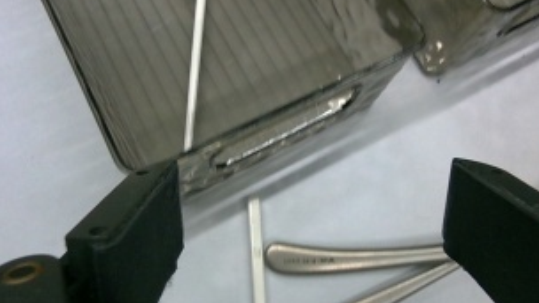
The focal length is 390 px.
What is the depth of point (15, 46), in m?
0.246
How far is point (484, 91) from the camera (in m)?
0.267
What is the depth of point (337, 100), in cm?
19.8
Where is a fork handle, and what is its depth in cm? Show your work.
Location: (289, 257)
Edges: (266, 258), (445, 260)
Size in the image = sqrt((445 - 266)**2 + (260 - 258)**2) = 179 px
True size ~ 10.7 cm
Distance from the camera = focal length * true size / size in the image = 390 * 10.7 / 179 = 23.3 cm
